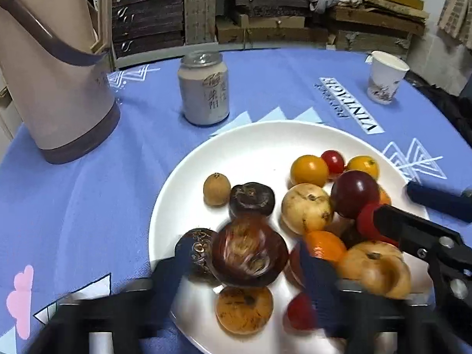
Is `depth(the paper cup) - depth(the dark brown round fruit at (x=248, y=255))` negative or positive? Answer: Positive.
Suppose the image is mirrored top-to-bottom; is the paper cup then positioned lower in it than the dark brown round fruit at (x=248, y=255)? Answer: Yes.
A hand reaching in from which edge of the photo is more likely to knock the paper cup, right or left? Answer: Right.
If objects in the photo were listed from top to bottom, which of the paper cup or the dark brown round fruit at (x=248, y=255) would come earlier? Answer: The paper cup.
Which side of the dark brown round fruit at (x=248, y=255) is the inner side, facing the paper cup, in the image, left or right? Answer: Right.
